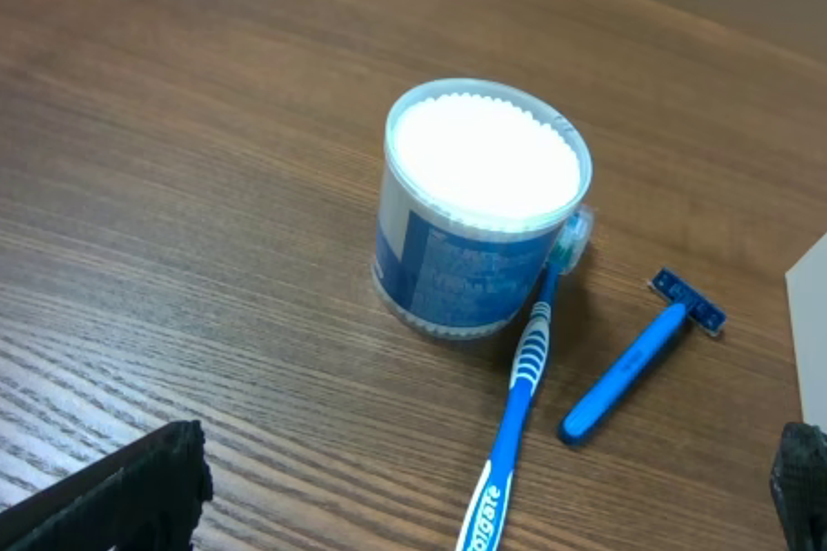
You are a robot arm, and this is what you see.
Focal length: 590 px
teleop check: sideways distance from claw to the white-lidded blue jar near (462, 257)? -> left 1.1 cm
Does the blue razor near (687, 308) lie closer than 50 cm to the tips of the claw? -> yes
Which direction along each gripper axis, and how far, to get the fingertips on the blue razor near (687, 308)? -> right 9.8 cm, down 8.8 cm, forward 18.3 cm
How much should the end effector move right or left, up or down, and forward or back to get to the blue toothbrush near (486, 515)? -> left 0.2 cm, down 11.0 cm, forward 7.7 cm
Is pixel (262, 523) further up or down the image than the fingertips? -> down
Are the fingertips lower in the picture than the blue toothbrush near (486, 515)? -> no
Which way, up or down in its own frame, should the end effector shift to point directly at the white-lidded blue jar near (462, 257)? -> down
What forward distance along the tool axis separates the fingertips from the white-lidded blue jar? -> roughly 12.4 cm
